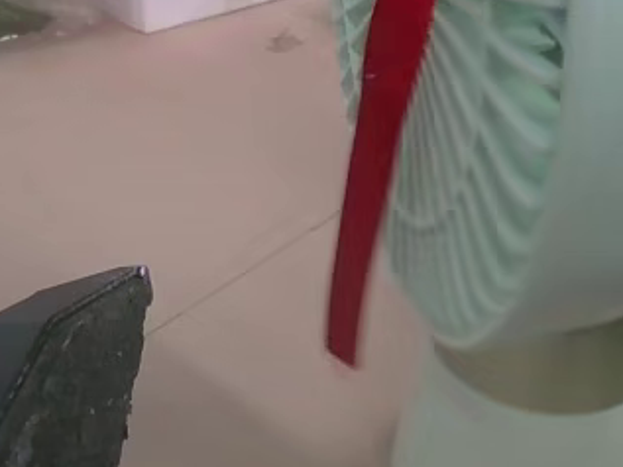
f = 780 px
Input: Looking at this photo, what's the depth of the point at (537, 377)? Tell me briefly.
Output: Approximately 17.7 cm.
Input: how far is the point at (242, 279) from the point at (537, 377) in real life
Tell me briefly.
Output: approx 16.1 cm
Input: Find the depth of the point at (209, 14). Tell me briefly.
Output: I'd estimate 51.0 cm.
